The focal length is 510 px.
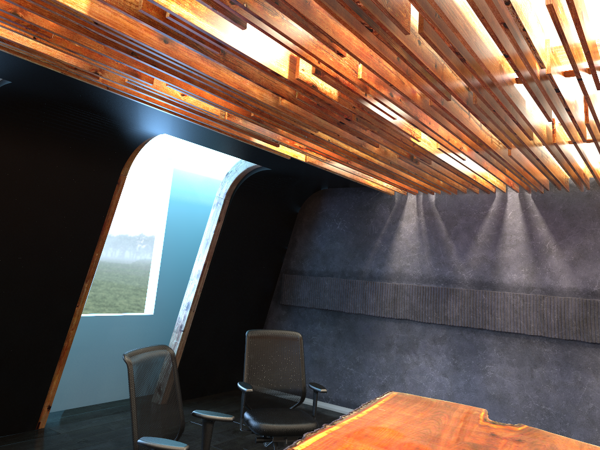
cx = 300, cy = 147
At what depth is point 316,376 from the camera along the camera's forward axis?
23.8 feet

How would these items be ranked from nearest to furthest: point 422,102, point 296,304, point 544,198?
point 422,102
point 544,198
point 296,304

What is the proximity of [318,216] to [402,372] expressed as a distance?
2.46 m

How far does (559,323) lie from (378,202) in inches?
105

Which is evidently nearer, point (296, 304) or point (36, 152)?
point (36, 152)

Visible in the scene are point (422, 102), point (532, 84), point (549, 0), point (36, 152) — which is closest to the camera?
point (549, 0)

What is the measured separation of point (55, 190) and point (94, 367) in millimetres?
2723

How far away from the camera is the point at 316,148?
16.1ft

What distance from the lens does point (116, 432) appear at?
5384 millimetres

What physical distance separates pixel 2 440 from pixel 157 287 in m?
2.62

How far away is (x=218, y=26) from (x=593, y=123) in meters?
2.82

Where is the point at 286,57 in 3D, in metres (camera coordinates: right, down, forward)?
(-0.08, -0.56, 3.16)

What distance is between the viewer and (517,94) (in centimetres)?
334

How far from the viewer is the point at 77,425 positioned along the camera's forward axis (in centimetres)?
553

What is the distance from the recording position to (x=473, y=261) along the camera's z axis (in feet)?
21.0

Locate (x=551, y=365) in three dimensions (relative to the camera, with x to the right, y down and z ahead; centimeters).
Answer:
(276, 240, 566)

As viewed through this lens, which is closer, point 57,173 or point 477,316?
point 57,173

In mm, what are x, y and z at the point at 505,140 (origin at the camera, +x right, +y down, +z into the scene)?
(1654, -61, 4138)

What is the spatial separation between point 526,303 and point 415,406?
8.35 ft

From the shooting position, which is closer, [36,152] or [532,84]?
[532,84]

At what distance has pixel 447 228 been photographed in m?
6.67

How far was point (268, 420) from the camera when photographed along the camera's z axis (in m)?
4.21

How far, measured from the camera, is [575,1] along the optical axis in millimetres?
2138
